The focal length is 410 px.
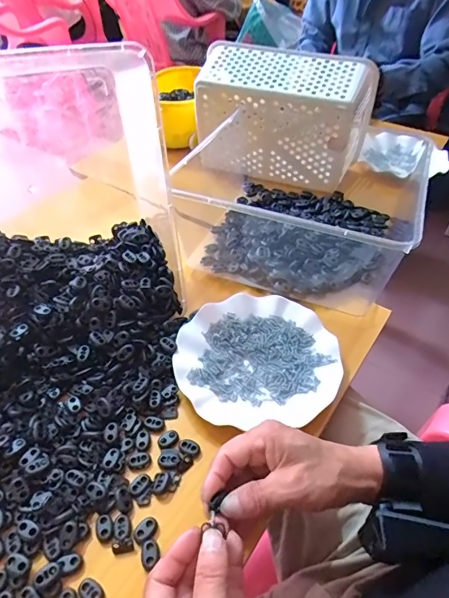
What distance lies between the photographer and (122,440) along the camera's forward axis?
0.41 m

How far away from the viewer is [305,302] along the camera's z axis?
53.7 centimetres

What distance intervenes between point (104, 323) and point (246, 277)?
0.674ft

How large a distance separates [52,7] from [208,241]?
2078 millimetres

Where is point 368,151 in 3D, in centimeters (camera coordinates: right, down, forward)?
(30.4, -31.2, 86.9)

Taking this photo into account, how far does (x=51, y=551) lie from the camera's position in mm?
338

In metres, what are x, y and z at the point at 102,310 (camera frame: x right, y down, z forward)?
(-0.136, 0.012, 0.459)

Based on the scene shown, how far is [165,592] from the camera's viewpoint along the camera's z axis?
0.925 feet

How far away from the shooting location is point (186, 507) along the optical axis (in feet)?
1.22

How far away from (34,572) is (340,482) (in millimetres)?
252

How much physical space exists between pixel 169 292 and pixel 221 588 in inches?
12.03

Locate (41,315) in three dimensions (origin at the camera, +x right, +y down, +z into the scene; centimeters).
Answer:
(-20.3, 1.8, 45.7)

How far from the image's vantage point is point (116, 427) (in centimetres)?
41.0

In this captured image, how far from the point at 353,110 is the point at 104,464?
591 millimetres

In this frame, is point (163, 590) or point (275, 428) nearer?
point (163, 590)

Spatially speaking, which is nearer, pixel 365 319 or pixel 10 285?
pixel 10 285

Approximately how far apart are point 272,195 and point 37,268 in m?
0.40

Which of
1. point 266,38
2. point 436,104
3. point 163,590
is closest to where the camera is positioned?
point 163,590

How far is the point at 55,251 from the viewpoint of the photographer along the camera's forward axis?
1.724 ft

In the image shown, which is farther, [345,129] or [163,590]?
[345,129]

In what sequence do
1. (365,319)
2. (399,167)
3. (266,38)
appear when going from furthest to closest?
1. (266,38)
2. (399,167)
3. (365,319)

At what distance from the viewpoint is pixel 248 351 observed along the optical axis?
1.574ft

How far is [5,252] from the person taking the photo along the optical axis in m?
0.51
